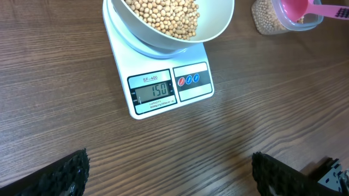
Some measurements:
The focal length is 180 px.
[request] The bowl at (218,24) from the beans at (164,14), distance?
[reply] Looks like 7.4 centimetres.
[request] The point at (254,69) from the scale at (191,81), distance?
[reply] Looks like 18.1 centimetres.
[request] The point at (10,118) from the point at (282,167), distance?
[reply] Looks like 26.6 centimetres.
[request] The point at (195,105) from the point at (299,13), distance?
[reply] Looks like 31.3 centimetres.
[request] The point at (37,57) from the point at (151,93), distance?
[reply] Looks like 14.9 centimetres.
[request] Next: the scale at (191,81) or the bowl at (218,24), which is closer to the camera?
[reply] That's the bowl.
